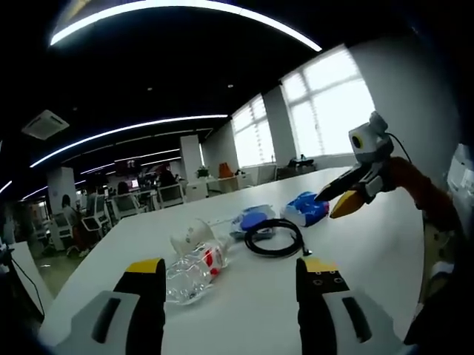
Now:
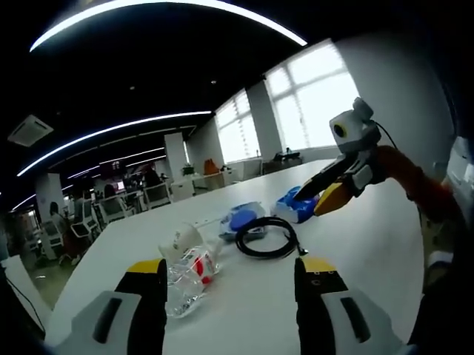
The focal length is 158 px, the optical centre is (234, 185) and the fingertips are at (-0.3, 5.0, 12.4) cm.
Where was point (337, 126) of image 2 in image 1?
[355, 137]
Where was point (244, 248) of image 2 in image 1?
[253, 246]
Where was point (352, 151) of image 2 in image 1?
[367, 162]
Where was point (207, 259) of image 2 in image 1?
[217, 252]
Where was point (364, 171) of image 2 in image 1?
[376, 180]
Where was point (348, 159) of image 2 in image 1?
[363, 168]
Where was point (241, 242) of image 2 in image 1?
[250, 241]
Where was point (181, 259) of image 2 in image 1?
[193, 251]
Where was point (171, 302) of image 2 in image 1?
[180, 288]
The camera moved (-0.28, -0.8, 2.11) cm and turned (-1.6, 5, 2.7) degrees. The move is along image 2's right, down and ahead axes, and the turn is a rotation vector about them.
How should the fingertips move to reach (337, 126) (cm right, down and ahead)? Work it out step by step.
In image 1: (355, 137)
Lens distortion: too large to triangulate
Depth by eye ≈ 19.1 cm
Right of the camera ≈ 15.7 cm
Down from the camera ≈ -9.2 cm
Offset = (right, down, depth) − fingertips = (15.7, -9.2, 19.1) − (-0.3, 5.0, 12.4) = (16.0, -14.2, 6.7) cm
Between the fingers? no
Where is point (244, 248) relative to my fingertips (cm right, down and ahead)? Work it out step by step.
In image 1: (253, 246)
Lens distortion: small
Corrected for the turn = (253, 246) rotated by (1.6, -5, -2.7) degrees = (242, 240)
Disparity in y = 240 − 248 = -8 px, too small to triangulate
Depth by eye ≈ 28.9 cm
Right of the camera ≈ 1.9 cm
Down from the camera ≈ 12.2 cm
Offset = (right, down, depth) − fingertips = (1.9, 12.2, 28.9) − (-0.3, 5.0, 12.4) = (2.2, 7.2, 16.5) cm
Between the fingers? no
